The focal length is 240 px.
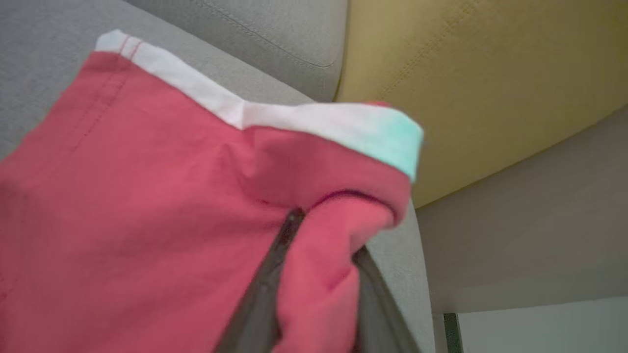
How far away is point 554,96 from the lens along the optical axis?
289mm

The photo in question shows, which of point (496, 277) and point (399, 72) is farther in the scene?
point (496, 277)

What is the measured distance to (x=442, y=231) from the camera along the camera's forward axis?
514 mm

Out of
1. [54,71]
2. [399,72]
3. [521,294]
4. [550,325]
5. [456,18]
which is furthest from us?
[550,325]

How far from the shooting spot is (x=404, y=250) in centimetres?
25.6

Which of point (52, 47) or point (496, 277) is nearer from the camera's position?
point (52, 47)

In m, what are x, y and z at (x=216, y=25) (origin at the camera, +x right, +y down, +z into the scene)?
(-0.129, -0.226, 0.313)

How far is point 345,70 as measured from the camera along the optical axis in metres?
0.44

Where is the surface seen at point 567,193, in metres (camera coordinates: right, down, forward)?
(0.388, -0.004, 0.357)

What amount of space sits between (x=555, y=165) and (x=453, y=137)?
0.19 meters

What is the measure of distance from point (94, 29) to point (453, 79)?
362 millimetres

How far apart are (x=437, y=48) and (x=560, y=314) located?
2.053 ft

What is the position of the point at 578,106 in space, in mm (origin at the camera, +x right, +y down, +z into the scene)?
(340, -117, 295)

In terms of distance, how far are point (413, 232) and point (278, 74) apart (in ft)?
0.96

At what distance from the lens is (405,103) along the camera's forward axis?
338 mm

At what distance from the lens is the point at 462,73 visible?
288 mm

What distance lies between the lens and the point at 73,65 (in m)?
0.15

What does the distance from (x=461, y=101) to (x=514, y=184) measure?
0.734ft

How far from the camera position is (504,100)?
303 millimetres

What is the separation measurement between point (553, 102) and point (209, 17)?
1.491 feet

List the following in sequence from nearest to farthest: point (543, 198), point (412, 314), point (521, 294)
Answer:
point (412, 314) < point (543, 198) < point (521, 294)

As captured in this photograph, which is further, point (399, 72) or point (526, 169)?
point (526, 169)

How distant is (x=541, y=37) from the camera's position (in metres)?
0.24
